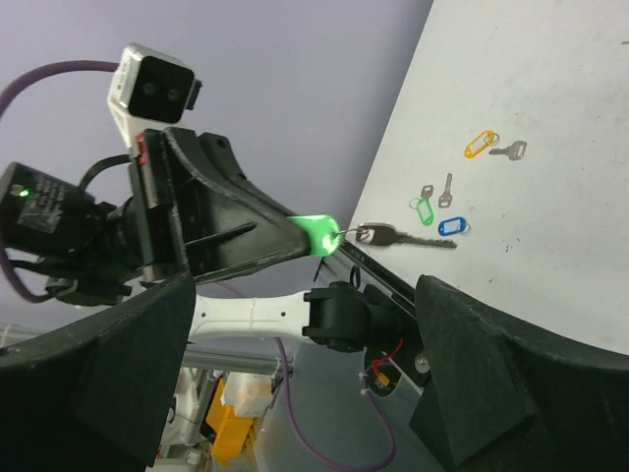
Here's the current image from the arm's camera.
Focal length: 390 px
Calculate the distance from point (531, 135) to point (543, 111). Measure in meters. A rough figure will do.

About 0.03 m.

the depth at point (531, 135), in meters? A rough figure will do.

About 0.46 m.

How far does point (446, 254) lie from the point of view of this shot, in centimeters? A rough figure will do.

About 54 cm.

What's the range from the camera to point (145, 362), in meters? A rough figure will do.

About 0.10 m.

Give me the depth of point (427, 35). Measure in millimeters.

About 716 mm.

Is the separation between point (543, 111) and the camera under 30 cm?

No.

